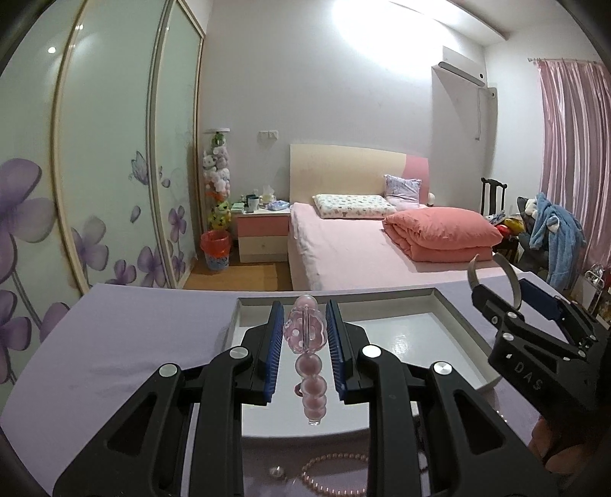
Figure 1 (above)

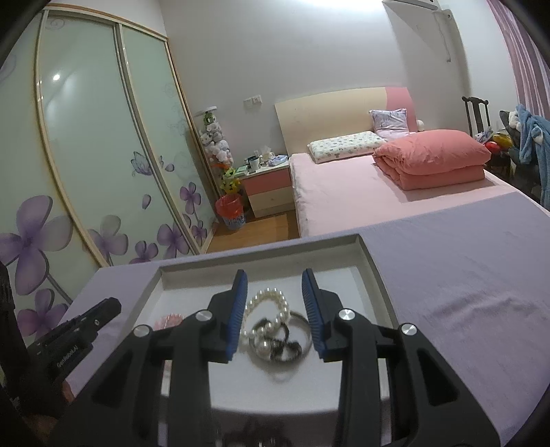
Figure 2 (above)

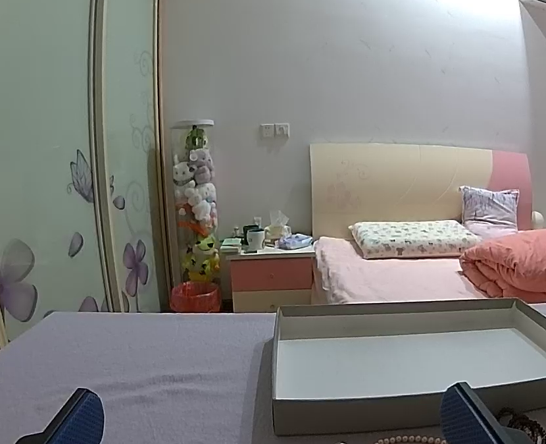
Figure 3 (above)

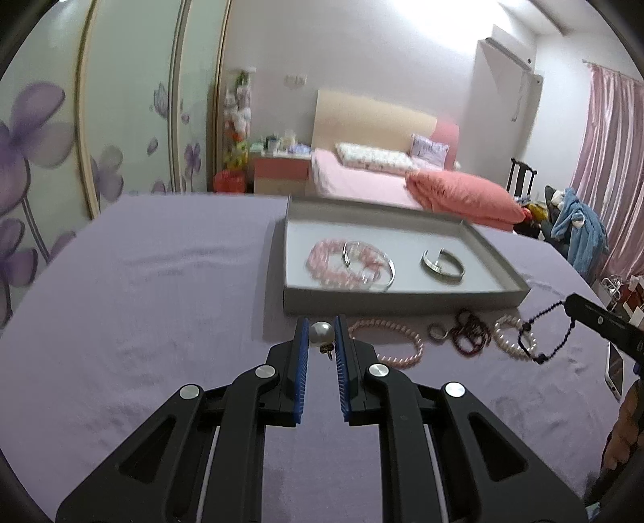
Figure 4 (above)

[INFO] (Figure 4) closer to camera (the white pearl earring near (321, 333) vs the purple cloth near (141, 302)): white pearl earring
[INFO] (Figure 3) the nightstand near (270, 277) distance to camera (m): 2.13
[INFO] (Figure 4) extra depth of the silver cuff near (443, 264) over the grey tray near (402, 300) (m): 0.11
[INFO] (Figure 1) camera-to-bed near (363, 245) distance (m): 1.39
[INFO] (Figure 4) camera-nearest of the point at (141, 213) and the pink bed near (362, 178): point at (141, 213)
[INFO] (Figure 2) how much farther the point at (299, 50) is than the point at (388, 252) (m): 1.28
